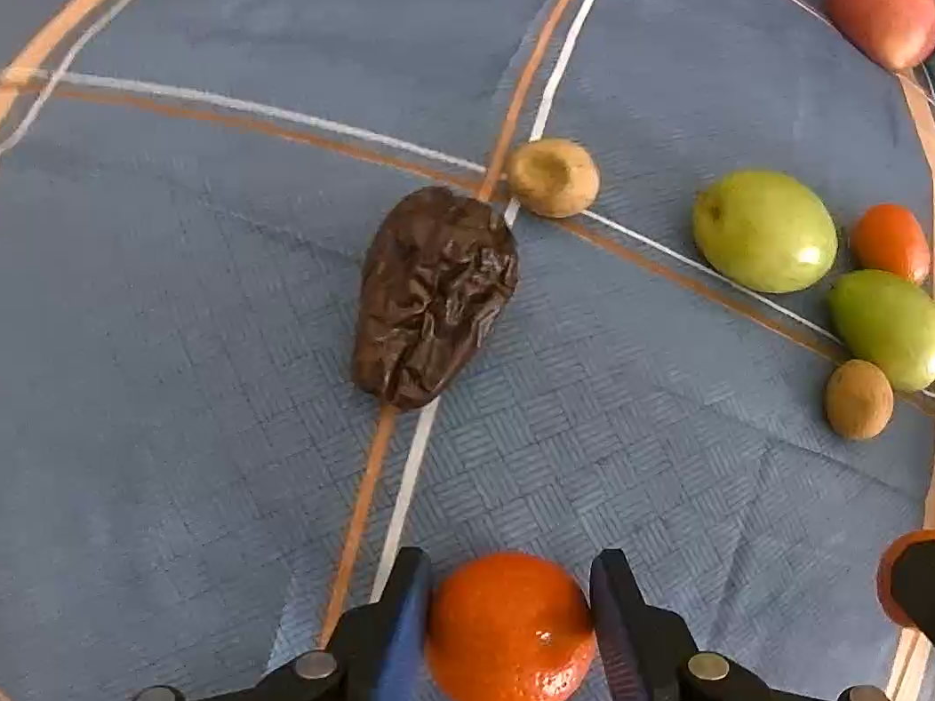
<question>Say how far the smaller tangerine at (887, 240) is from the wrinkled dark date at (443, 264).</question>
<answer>160 mm.</answer>
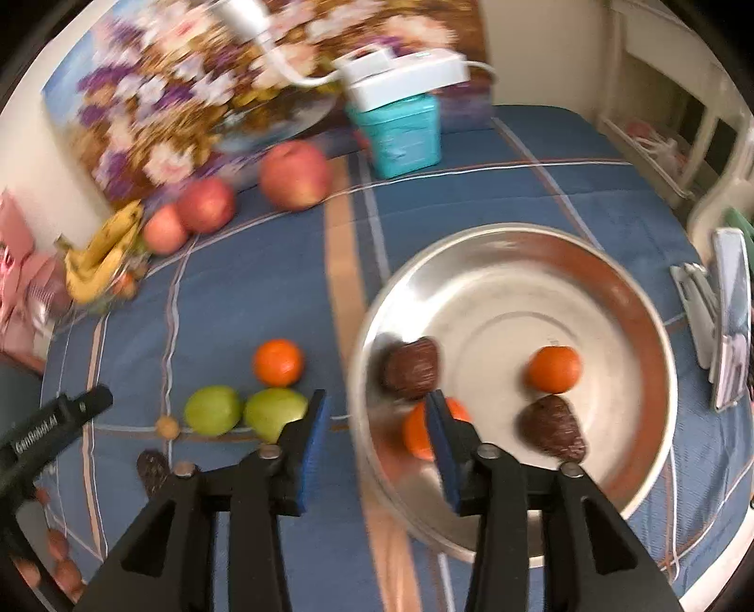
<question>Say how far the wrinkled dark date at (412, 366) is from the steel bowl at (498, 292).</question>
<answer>93 mm.</answer>
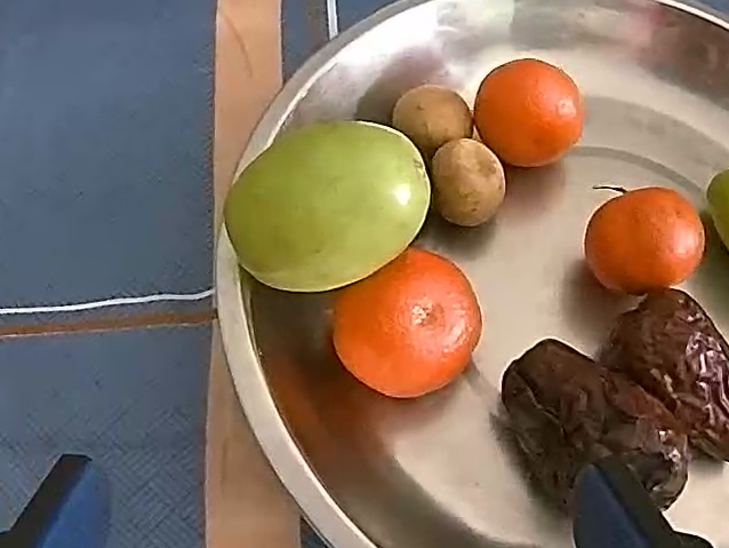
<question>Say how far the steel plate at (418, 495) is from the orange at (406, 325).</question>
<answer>45 mm.</answer>
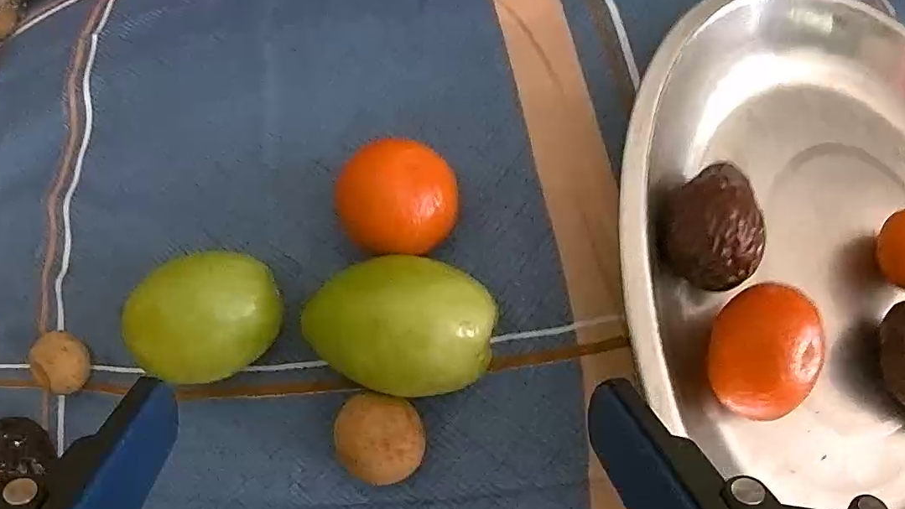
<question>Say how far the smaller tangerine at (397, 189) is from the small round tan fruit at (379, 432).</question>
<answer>65 mm.</answer>
